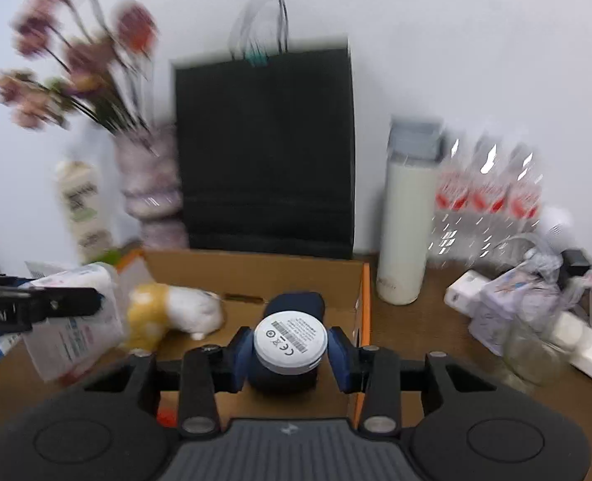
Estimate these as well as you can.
<question>Is the plush toy at pixel (174, 315) farther from the camera than the surface at (428, 79)?</question>
<answer>no</answer>
<question>In terms of distance from the camera, does the brown table at pixel (420, 330) exceed the surface at (420, 111)?</question>
<answer>no</answer>
<question>What distance separates the dark blue cylinder at pixel (290, 344) from the camera? Answer in a sentence.</question>
<answer>Relative to the camera, the dark blue cylinder at pixel (290, 344) sits at a depth of 4.9in.</answer>
<question>Tell me the distance between the camera and the white bottle at pixel (406, 228). Answer in a sentence.</question>
<answer>The white bottle at pixel (406, 228) lies at roughly 13.8in from the camera.</answer>
<question>How much farther from the viewer is the surface at (220, 15) than the surface at (475, 37)? Answer in a sentence.</question>
<answer>Along the optical axis, the surface at (220, 15) lies beyond the surface at (475, 37) by 2.7in.</answer>
<question>What depth does the camera see the surface at (254, 325) at? Tell me briefly.</question>
<answer>The surface at (254, 325) is at a depth of 14.5in.</answer>
